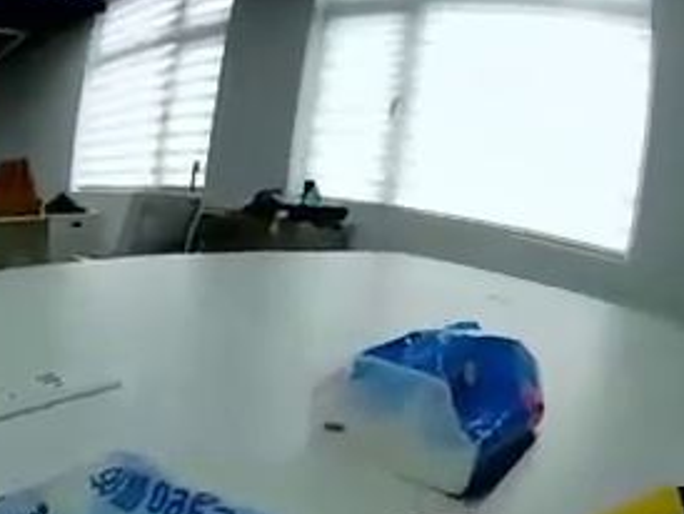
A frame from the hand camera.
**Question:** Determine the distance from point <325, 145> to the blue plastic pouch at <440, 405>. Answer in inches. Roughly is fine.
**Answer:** Just about 102 in.

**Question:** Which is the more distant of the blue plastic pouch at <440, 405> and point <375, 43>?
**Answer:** Point <375, 43> lies farther out.

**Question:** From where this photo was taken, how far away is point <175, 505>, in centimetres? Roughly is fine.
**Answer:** Maybe 15 cm.

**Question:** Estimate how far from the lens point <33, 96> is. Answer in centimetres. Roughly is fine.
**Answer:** Around 434 cm.

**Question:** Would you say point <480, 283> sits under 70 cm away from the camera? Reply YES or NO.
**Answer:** NO.

